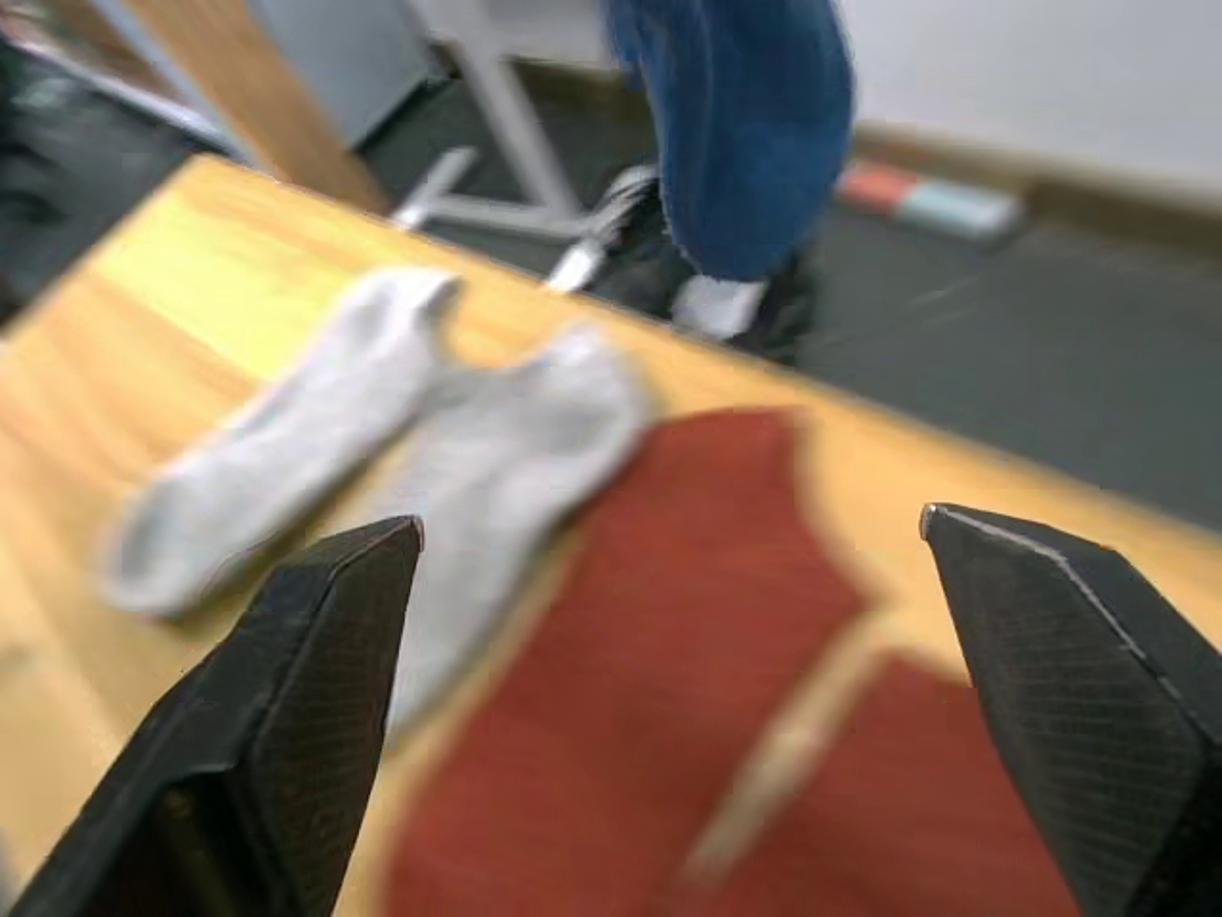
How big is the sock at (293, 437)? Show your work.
True size ~ 20.2 cm
Opposite edges: (118, 607), (455, 282)
Size in pixels = sqrt((455 - 118)**2 + (607 - 282)**2) = 468 px
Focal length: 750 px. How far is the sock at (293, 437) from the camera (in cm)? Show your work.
Distance from the camera = focal length * true size / size in pixels = 750 * 20.2 / 468 = 32.4 cm
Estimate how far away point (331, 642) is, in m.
0.072
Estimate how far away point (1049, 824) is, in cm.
7.6
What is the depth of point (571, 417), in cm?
29.1
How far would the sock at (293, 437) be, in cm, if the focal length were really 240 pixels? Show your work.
Distance from the camera = focal length * true size / size in pixels = 240 * 20.2 / 468 = 10.4 cm
